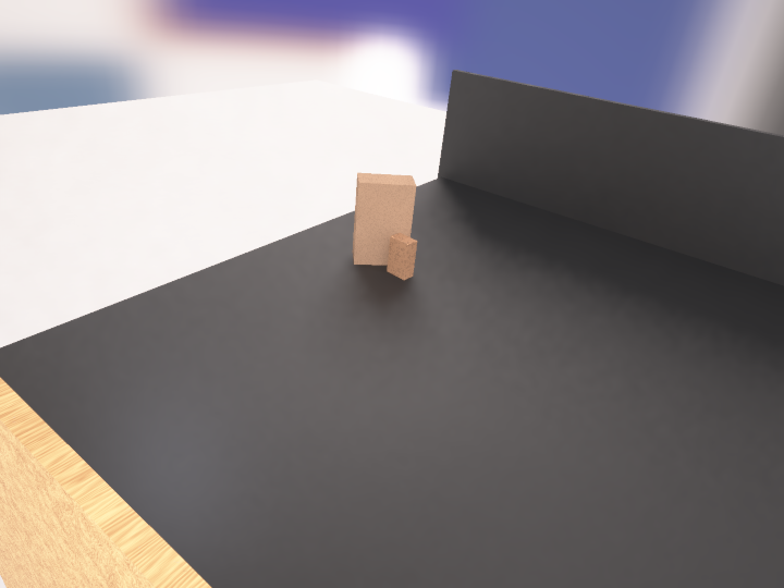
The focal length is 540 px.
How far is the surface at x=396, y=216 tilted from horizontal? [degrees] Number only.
90
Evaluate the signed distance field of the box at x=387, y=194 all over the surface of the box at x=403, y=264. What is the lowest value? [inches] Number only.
0.3
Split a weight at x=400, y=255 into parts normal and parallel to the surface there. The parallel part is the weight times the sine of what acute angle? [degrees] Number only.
90
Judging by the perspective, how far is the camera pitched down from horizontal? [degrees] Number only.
31
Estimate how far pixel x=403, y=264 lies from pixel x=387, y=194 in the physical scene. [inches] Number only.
5.0
